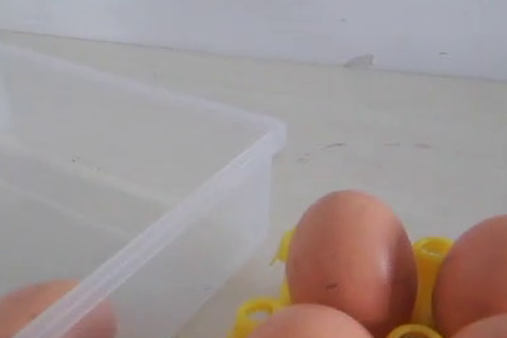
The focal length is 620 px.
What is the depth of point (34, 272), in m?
0.282
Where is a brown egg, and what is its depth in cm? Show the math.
Pixel: (351, 264)
Edges: (295, 231), (416, 286)
Apparent span = √((416 - 295)² + (286 - 231)²) = 133 px
Actual span ≈ 4.1 cm
Distance from the camera = focal length · actual span / apparent span = 620 · 4.1 / 133 = 19.1 cm
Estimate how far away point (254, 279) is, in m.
0.272
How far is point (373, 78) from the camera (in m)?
0.452
